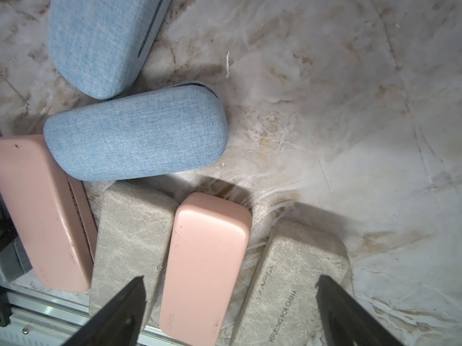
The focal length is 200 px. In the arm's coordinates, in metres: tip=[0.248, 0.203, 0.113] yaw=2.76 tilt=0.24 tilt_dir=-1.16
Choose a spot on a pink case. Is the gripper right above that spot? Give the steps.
Pink case: at (212, 221)
Where the gripper would land: (252, 199)
Offset right in the picture ≈ -0.031 m
Offset up in the picture ≈ -0.007 m
Picture right, in the arm's axes = (cos(yaw), sin(yaw)) = (cos(2.76), sin(2.76)) = (-0.928, 0.372)
Picture up, in the arm's axes = (-sin(yaw), cos(yaw)) = (-0.372, -0.928)
Move = offset right * picture right + offset up * picture up = -0.031 * (-0.928, 0.372) + (-0.007) * (-0.372, -0.928) = (0.031, -0.005) m
New position = tip + move = (0.248, 0.203) + (0.031, -0.005) = (0.279, 0.198) m
Distance to move = sqrt(0.031^2 + (-0.005)^2) = 0.031 m
Lined up (within 0.02 m)? 0.031 >= 0.02, so no
